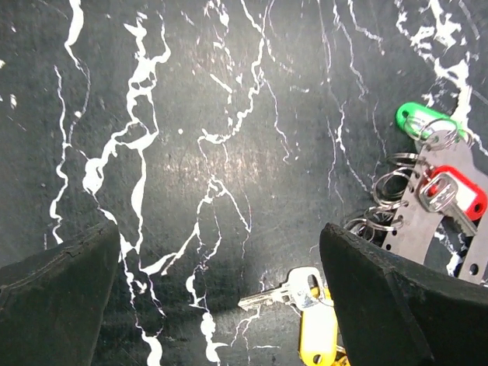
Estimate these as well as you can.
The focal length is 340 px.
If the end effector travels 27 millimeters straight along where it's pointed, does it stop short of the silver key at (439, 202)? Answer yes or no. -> yes
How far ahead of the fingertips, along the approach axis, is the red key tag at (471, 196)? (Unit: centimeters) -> 5.4 centimeters
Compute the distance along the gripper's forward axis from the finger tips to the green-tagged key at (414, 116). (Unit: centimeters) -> 10.3 centimeters
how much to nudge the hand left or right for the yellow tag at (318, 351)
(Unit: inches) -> 2.3 inches right
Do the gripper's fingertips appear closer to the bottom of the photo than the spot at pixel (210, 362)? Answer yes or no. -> no
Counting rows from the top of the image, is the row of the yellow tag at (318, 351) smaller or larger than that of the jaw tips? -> larger
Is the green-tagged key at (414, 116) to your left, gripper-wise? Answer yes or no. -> no
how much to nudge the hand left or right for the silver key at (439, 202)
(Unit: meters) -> 0.140 meters right
